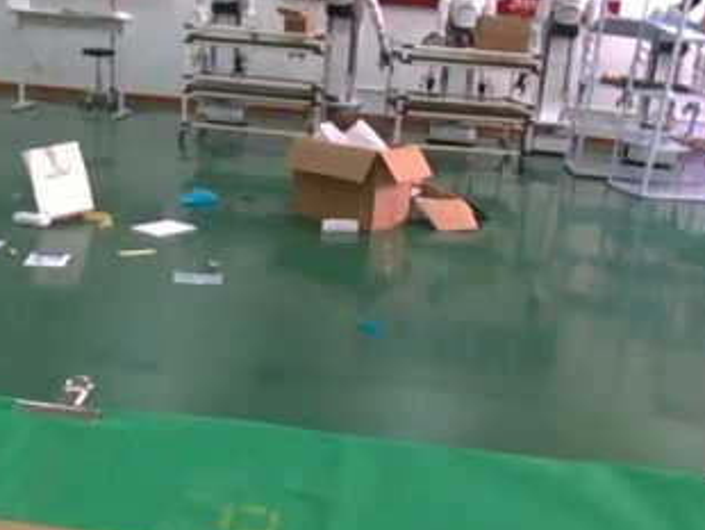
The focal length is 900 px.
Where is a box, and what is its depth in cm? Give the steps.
Pixel: (342, 183)
Endpoints: (292, 181), (410, 190)
Span in pixels = sqrt((410 - 292)^2 + (190 - 181)^2) = 118 px
Actual span ≈ 58.2 cm
Distance = focal length * actual span / span in pixels = 900 * 58.2 / 118 = 443.9 cm
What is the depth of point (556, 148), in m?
5.985
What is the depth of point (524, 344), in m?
3.270
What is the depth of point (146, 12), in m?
5.851
